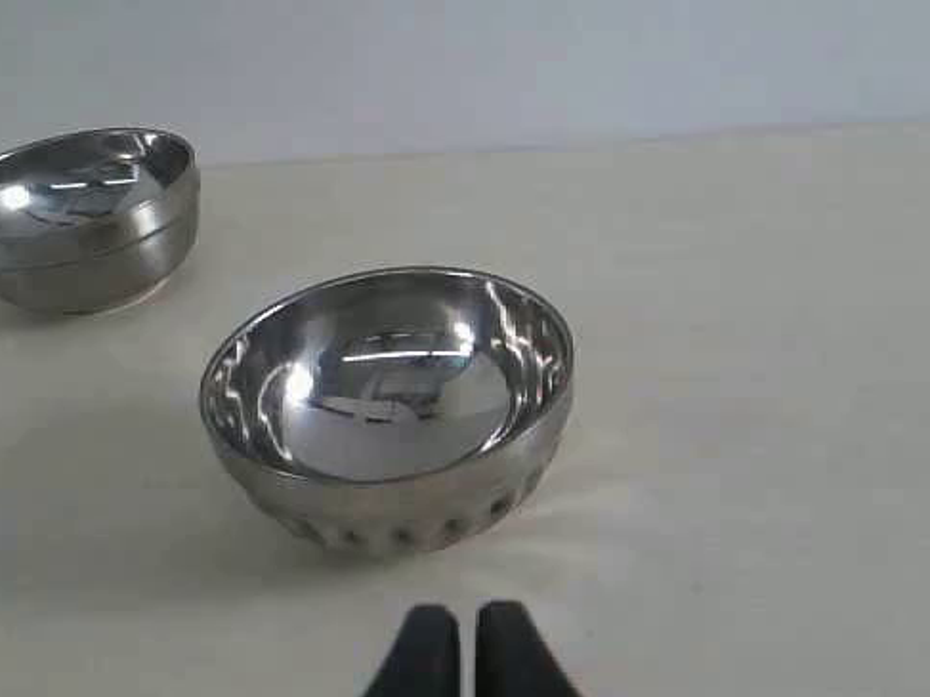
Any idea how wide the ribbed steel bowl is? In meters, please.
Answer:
0.126
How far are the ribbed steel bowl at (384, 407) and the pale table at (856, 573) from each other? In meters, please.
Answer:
0.182
